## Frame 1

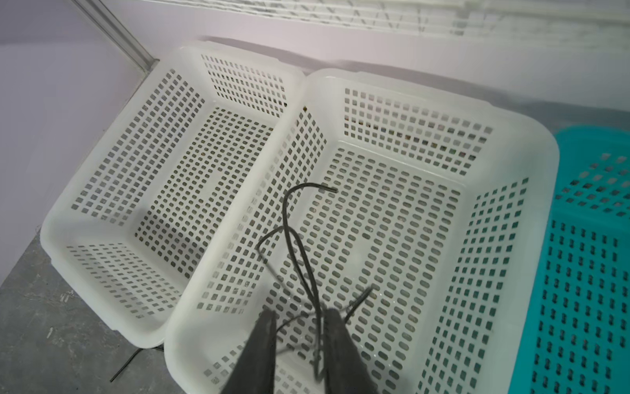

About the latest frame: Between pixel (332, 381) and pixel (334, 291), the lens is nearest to pixel (332, 381).
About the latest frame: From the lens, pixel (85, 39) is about 48.5 cm away.
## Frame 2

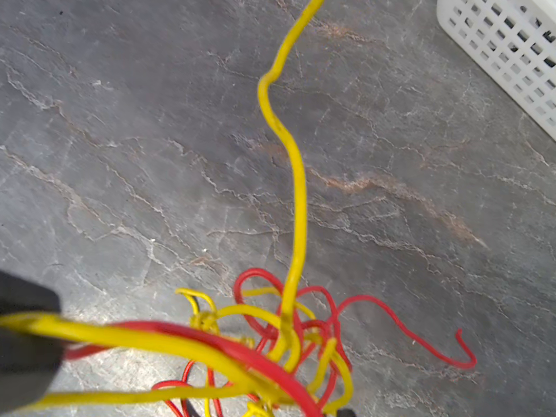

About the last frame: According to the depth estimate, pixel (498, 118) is 25.0 cm from the camera.
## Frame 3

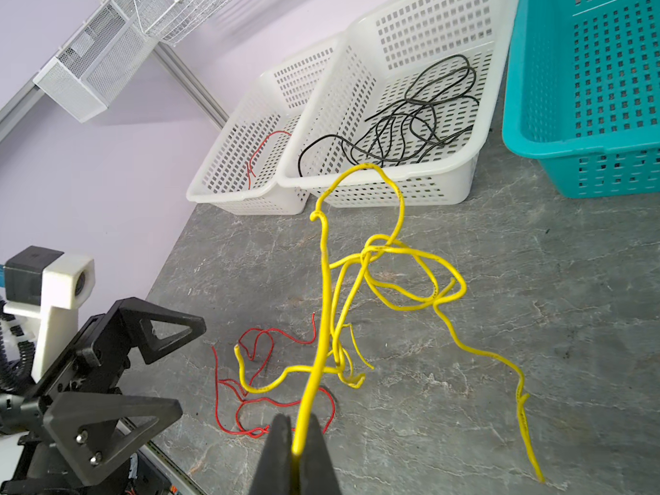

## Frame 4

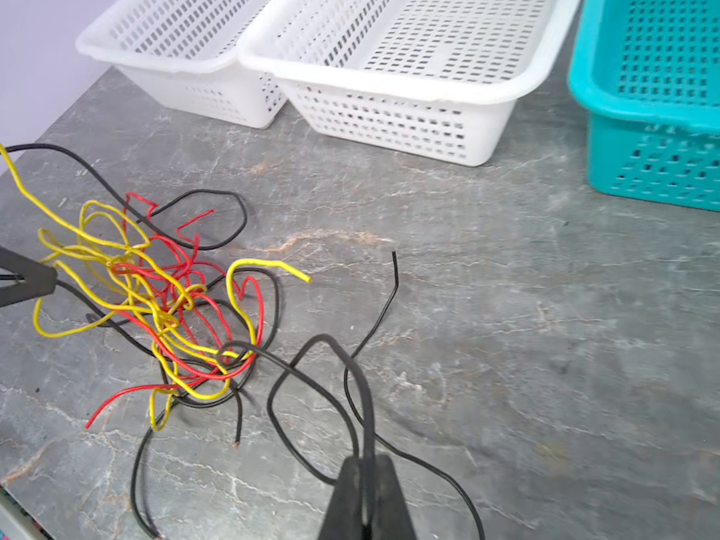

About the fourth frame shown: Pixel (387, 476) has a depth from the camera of 8.3 cm.
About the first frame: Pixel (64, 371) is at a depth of 38.9 cm.
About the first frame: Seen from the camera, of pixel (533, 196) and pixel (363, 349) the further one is pixel (363, 349).
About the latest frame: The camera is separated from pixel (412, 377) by 26.7 cm.
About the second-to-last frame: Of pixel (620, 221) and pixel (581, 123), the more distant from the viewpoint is pixel (581, 123).
